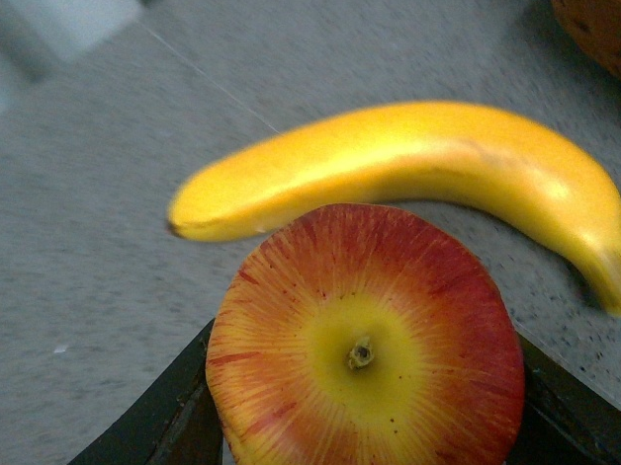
apple visible? (Y/N) Y
For this image, determine the depth of the point at column 394, row 333. Answer in cm. 6.9
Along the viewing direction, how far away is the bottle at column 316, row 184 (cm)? not in frame
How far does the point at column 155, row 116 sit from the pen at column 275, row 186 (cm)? no pen visible
At what distance from the camera does the point at column 50, row 305 appear (cm)? 19.7
